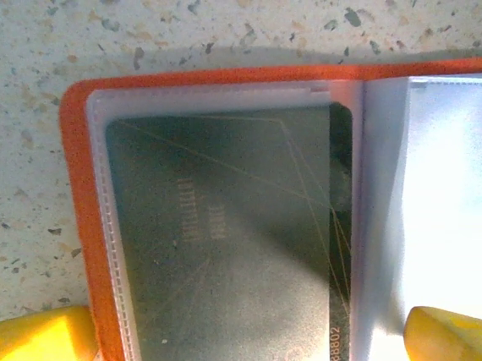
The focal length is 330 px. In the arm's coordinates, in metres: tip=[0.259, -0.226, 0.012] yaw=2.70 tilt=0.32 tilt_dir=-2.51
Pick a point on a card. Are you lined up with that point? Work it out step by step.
Card: at (225, 254)
Spot straight below the gripper: (246, 323)
Offset right in the image ≈ -0.007 m
Offset up in the image ≈ 0.023 m
Image right, in the arm's axes = (cos(yaw), sin(yaw)) = (cos(2.70), sin(2.70)) = (-0.904, 0.427)
Image up, in the arm's axes = (-sin(yaw), cos(yaw)) = (-0.427, -0.904)
Move = offset right * image right + offset up * image up = -0.007 * (-0.904, 0.427) + 0.023 * (-0.427, -0.904) = (-0.003, -0.024) m
New position = tip + move = (0.259, -0.226) + (-0.003, -0.024) = (0.256, -0.250) m
Length of the move = sqrt((-0.003)^2 + (-0.024)^2) = 0.024 m
Lined up (within 0.02 m)? 0.024 >= 0.02, so no
